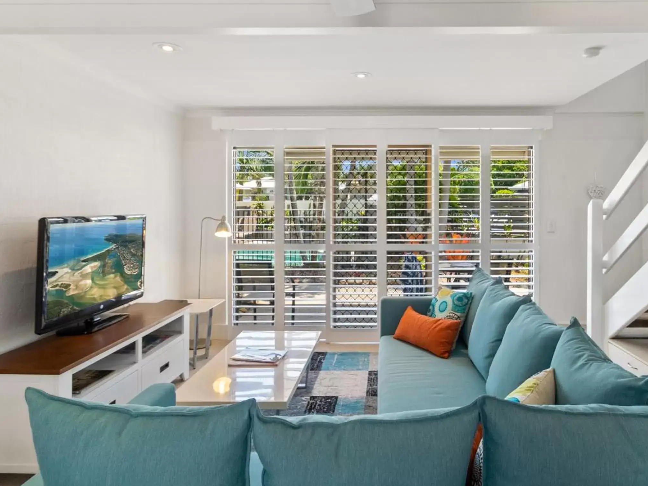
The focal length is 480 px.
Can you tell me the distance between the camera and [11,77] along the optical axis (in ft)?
9.32

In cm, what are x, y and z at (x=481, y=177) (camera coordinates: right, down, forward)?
(158, -66, 472)

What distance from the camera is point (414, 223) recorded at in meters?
4.79

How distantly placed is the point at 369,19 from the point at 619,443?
1893 millimetres

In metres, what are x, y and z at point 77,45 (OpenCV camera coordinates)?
(-1.49, -1.21, 3.02)

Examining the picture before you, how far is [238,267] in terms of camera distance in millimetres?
5073

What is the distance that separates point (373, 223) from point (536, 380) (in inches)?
132

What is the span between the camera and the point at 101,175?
3.71m

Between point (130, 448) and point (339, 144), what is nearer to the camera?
point (130, 448)

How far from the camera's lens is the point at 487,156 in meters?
4.70

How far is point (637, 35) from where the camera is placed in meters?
2.50

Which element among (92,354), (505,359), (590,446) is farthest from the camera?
(92,354)

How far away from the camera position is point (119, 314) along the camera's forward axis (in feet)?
12.1

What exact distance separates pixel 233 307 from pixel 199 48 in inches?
110

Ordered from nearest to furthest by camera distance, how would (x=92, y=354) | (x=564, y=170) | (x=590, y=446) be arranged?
1. (x=590, y=446)
2. (x=92, y=354)
3. (x=564, y=170)

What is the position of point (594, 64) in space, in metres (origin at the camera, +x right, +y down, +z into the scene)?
(1.84, -1.21, 3.08)

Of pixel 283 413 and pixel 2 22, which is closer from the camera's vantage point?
pixel 2 22

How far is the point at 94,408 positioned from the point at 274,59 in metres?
2.59

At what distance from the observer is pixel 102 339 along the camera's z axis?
3.00 m

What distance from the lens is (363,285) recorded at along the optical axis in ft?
16.1

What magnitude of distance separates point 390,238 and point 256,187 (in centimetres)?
146

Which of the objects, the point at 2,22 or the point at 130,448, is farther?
the point at 2,22

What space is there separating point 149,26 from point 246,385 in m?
1.85
